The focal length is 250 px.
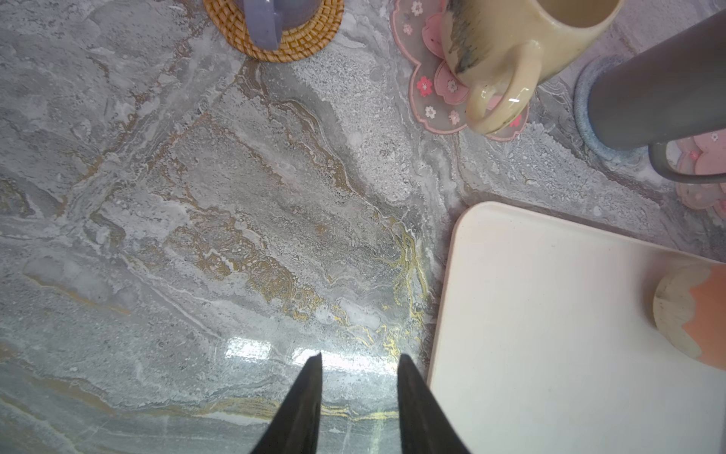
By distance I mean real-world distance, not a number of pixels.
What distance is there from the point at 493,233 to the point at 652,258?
0.630 feet

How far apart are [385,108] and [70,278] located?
0.259m

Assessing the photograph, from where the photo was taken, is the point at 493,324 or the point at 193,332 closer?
the point at 193,332

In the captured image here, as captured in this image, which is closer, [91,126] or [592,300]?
[91,126]

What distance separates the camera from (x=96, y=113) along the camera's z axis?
0.585 feet

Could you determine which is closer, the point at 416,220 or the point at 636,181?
the point at 416,220

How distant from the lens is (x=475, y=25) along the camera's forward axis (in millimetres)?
166

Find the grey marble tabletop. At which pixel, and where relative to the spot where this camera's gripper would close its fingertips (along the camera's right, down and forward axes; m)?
(197,197), offset (-0.121, -0.069, 0.096)

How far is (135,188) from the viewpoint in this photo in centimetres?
18.2

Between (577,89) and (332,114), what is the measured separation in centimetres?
25.1

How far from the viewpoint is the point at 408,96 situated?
224 millimetres

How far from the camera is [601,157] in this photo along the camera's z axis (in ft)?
0.869

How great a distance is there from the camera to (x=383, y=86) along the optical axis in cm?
21.9

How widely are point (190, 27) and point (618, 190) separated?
1.378 feet

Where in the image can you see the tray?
[550,354]

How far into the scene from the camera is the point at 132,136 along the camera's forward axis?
0.182 meters

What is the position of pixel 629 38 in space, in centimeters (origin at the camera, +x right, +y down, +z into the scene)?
(29.1, -18.7, 27.5)

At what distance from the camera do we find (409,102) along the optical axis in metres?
0.224

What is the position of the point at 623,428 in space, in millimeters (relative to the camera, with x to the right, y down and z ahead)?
(270, 198, 262)
